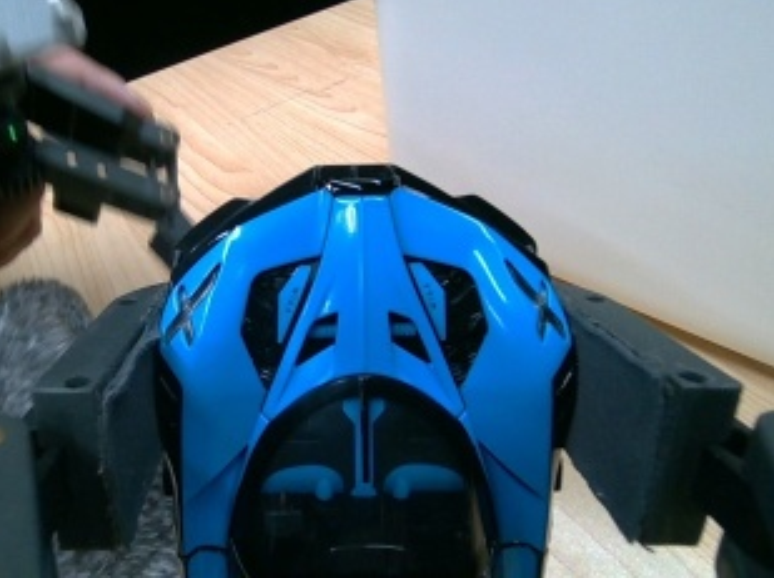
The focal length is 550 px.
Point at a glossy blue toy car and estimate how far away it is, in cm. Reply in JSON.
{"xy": [369, 371], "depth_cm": 7.0}
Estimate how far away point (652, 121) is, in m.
0.17
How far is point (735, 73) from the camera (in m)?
0.15
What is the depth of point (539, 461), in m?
0.07
